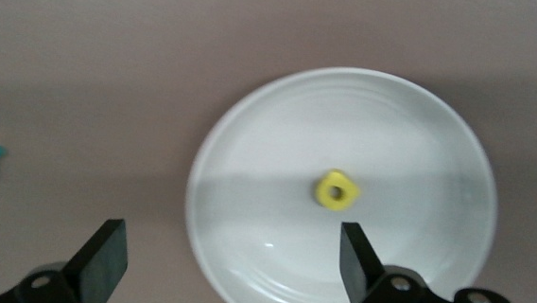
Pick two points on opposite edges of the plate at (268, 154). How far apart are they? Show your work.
Actual span ≈ 19.8 cm
Opposite edges: (186, 222), (489, 163)
Span in pixels = √((489 − 186)² + (222 − 163)²) = 309 px
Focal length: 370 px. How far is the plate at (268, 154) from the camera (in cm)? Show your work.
Distance from the camera = focal length × actual span ÷ span in pixels = 370 × 19.8 ÷ 309 = 23.7 cm
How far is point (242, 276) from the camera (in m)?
0.268
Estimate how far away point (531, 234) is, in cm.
25.5
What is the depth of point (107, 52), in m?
0.259
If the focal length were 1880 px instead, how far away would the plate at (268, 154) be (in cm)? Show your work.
Distance from the camera = focal length × actual span ÷ span in pixels = 1880 × 19.8 ÷ 309 = 120.5 cm
